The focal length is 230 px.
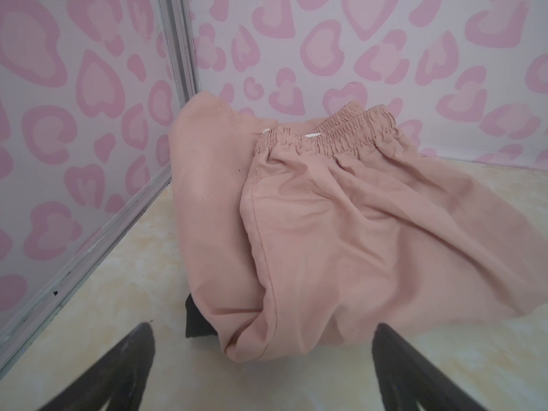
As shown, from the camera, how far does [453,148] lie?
1.381ft

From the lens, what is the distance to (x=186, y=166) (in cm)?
20.5

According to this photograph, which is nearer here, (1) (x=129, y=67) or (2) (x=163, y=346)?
(2) (x=163, y=346)

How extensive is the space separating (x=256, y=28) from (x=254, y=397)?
455mm

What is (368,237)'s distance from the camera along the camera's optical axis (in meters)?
0.186

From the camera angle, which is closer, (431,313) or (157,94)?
(431,313)

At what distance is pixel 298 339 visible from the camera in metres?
0.140

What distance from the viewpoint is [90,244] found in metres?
0.299

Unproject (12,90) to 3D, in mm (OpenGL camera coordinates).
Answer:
(-244, 100, -200)

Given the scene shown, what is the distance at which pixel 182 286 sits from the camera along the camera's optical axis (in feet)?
0.711

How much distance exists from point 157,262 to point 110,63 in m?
0.254

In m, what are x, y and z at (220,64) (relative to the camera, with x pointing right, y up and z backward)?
(-0.100, 0.244, -0.421)

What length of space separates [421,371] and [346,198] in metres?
0.124

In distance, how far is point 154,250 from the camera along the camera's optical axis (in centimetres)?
24.4

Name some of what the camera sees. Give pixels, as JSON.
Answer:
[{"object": "black scrap", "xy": [196, 320]}]

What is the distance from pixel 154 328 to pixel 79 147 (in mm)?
228

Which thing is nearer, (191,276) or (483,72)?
(191,276)

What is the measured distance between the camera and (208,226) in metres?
0.176
